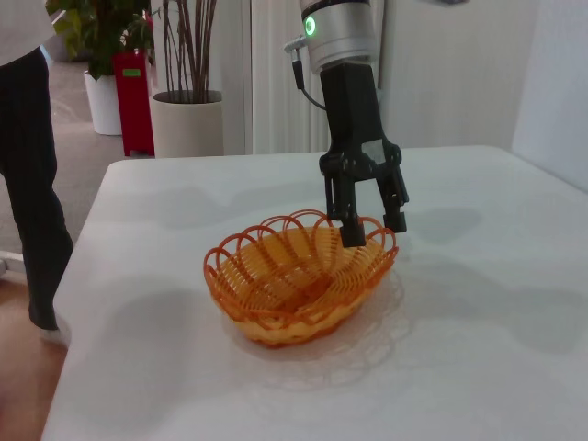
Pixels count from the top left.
What's the z-distance of pixel [307, 383] from the camera?
(A) 4.1in
(B) 7.6in
(C) 14.1in
C
Tell me: pixel [552, 387] or pixel [267, 100], which is nearer the camera?
(A) pixel [552, 387]
(B) pixel [267, 100]
A
I'm trying to figure out if pixel [180, 414] or pixel [103, 259] is closer to the camera. Which?
(A) pixel [180, 414]
(B) pixel [103, 259]
A
Verify: pixel [255, 140] has smaller depth from the camera than pixel [296, 196].
(A) No
(B) Yes
A
